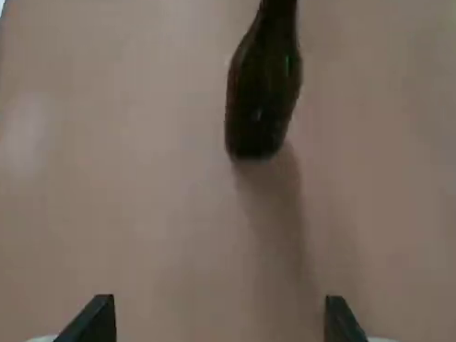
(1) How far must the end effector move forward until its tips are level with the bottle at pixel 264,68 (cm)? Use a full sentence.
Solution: Projected onto the approach axis, the distance from the fingertips to the bottle at pixel 264,68 comes to 23.5 cm.
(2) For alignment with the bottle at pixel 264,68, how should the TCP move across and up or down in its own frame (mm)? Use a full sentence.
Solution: The sideways and vertical offset from the gripper's axis to the bottle at pixel 264,68 is 29 mm right and 143 mm up.
